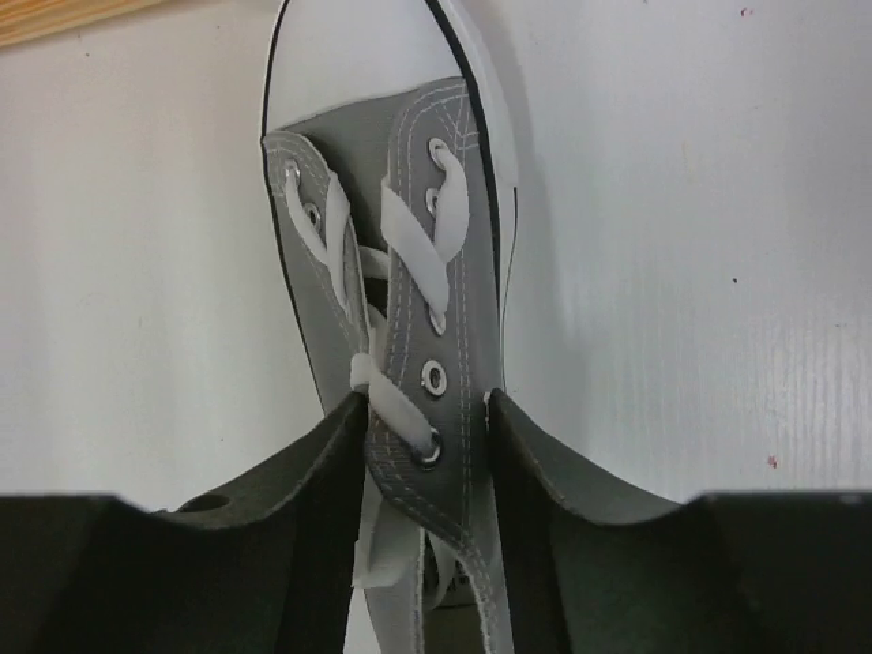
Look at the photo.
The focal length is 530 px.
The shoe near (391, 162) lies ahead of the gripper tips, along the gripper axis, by 0.045 meters.
